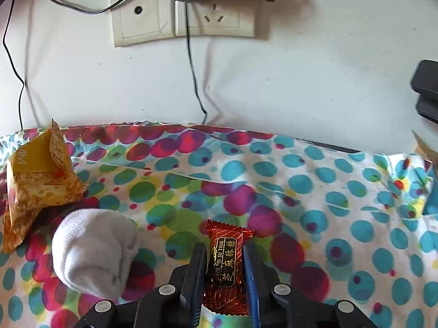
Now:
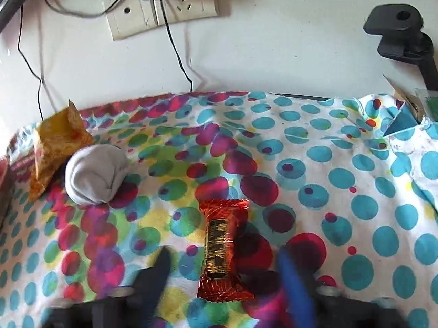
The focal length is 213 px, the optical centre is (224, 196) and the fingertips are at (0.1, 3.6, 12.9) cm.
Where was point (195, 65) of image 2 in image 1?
[213, 93]
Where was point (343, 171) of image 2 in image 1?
[384, 252]
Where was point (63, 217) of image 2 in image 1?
[51, 294]
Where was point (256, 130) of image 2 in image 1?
[295, 194]
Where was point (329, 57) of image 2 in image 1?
[366, 106]
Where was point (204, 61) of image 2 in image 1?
[225, 90]
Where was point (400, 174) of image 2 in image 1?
[429, 250]
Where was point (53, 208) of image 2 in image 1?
[36, 275]
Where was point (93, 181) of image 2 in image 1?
[97, 278]
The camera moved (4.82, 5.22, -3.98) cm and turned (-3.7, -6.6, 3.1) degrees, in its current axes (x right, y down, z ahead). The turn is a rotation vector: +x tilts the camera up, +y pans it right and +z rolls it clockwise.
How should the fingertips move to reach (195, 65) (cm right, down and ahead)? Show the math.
In image 1: (213, 93)
Lens distortion: too large to triangulate
Depth by eye: about 26.1 cm
Right of the camera: about -4.2 cm
Down from the camera: about -18.8 cm
From the fingertips = (right, down, depth) - fingertips = (-4.2, -18.8, 26.1) - (0.1, 3.6, 12.9) = (-4.3, -22.4, 13.2) cm
Would closing now pinch that exact spot? no
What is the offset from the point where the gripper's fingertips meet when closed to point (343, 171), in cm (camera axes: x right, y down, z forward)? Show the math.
In image 1: (384, 252)
Lens distortion: too large to triangulate
Depth by eye: about 16.0 cm
Right of the camera: about 10.1 cm
Down from the camera: about -2.1 cm
From the fingertips = (right, down, depth) - fingertips = (10.1, -2.1, 16.0) - (0.1, 3.6, 12.9) = (10.0, -5.7, 3.1) cm
Would closing now pinch that exact spot? no
